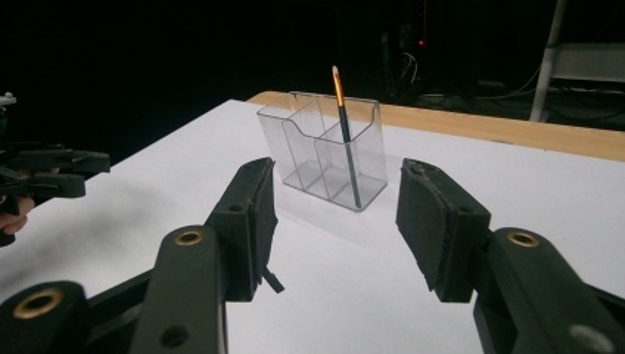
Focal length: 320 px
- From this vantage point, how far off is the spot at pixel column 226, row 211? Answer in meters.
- Approx. 0.074 m
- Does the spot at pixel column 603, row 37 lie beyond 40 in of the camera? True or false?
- True
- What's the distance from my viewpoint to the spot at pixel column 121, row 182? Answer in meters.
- Approx. 0.526 m
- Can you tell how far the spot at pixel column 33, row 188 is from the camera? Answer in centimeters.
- Approx. 30.4 cm
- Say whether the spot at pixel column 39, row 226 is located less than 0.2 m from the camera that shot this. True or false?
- False
